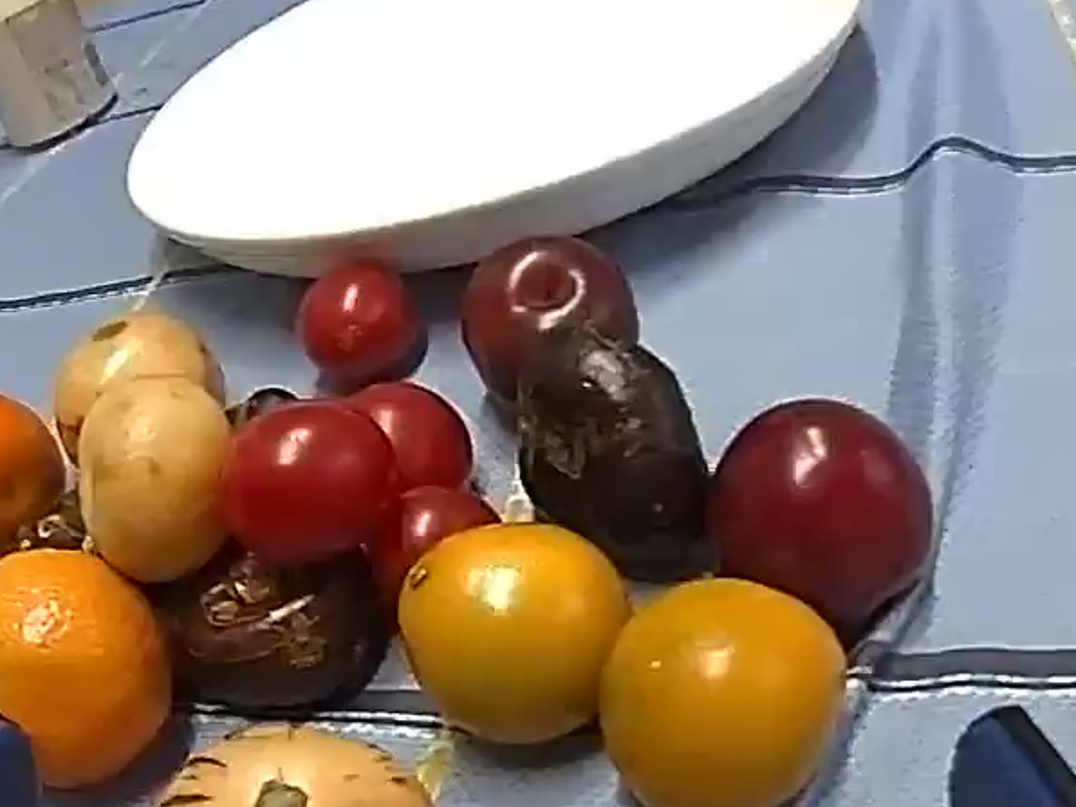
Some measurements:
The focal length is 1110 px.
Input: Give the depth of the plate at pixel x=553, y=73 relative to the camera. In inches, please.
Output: 15.7in
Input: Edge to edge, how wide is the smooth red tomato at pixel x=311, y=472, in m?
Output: 0.033m
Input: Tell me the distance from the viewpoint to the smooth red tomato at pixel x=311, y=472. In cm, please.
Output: 20.0cm
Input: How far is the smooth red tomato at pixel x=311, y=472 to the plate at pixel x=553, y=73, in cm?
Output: 24.7cm
